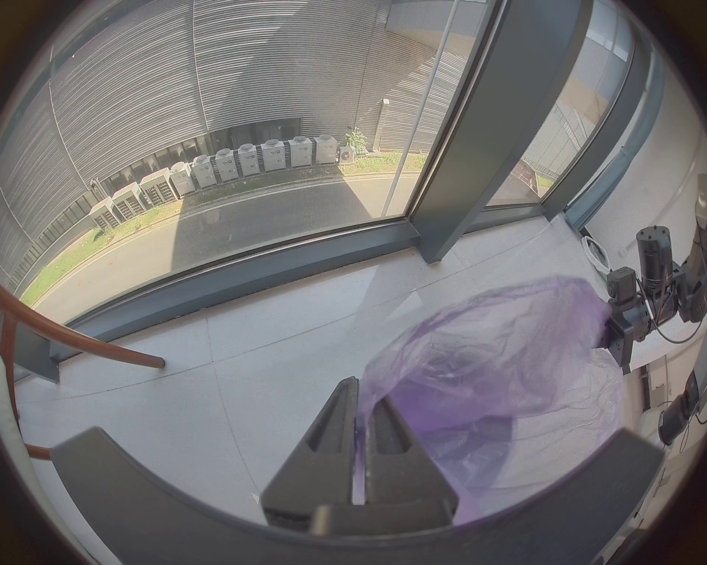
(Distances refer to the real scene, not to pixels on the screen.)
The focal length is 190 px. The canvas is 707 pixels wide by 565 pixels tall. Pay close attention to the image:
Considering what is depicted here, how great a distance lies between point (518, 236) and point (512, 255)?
0.219 metres

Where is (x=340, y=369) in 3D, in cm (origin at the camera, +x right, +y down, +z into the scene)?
(-2.8, 19.2, 40.3)

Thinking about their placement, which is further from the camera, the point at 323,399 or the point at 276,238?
the point at 276,238

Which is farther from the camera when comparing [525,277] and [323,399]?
[525,277]

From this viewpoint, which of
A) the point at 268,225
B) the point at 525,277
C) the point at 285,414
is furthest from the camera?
the point at 525,277

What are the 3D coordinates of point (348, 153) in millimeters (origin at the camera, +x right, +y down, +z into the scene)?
(-12, -300, 393)

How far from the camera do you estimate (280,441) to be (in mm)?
298

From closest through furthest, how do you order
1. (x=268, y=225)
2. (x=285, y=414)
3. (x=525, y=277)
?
(x=285, y=414) → (x=268, y=225) → (x=525, y=277)

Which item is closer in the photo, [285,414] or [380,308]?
[285,414]

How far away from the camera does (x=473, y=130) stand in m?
0.285

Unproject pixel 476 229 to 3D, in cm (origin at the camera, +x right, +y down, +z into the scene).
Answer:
(55.0, -23.9, 75.2)

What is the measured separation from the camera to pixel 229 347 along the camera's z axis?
0.373 meters

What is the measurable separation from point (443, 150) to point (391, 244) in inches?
11.56

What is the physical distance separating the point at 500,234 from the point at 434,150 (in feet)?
2.127

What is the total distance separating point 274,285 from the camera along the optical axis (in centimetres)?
47.1

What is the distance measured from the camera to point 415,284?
0.558 metres

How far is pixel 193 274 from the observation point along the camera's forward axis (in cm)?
40.0

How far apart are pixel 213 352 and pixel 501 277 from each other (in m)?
0.954

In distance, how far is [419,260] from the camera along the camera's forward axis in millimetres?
601

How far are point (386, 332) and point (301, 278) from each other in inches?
10.23

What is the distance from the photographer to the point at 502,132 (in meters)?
0.239

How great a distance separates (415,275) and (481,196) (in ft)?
0.961

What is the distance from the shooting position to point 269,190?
0.399 m
